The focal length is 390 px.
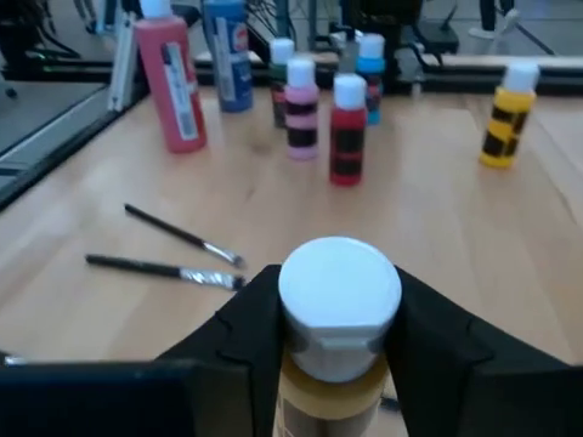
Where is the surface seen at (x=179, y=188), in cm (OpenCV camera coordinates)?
(-11.2, -3.0, 39.4)

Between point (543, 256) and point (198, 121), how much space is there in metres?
0.356

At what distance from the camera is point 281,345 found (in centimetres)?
8.8

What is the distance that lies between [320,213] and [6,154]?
2.543m

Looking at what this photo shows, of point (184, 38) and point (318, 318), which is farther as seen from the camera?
point (184, 38)

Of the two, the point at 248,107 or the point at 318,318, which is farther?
the point at 248,107

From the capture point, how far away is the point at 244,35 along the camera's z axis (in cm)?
49.0

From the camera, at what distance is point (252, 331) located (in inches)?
2.69

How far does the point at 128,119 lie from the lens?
0.537 meters

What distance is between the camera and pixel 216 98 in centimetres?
58.4

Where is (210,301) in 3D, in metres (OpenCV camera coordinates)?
(-0.056, 0.058, 0.276)

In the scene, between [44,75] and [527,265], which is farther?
[44,75]

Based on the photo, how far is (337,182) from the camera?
0.385 metres

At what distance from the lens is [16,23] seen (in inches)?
25.26

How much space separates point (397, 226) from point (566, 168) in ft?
0.682

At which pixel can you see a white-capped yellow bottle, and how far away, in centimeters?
(337, 318), 8.1 centimeters

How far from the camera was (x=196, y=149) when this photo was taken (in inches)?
17.93

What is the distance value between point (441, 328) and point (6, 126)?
125.44 inches
